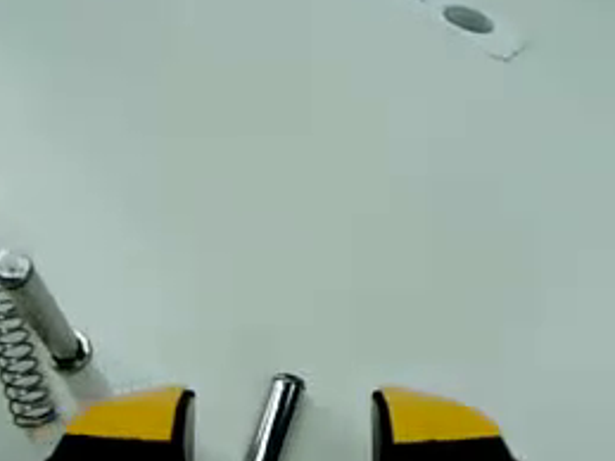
what depth is the pin seen at (255,455) at
In centimetres, please. Answer in JSON. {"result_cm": 14.2}
Estimate the camera's range to pixel (305,100). In centimetres, please. Answer in JSON. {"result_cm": 25.9}
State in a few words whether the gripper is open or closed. It is open
What is the depth value of pixel (184,165)? In centimetres, please. Answer in JSON. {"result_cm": 22.3}
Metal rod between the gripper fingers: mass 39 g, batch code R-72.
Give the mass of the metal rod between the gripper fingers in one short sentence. The metal rod has a mass of 39 g.
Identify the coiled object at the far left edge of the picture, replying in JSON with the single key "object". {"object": "spring"}
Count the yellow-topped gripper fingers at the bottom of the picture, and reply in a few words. Two gripper fingers
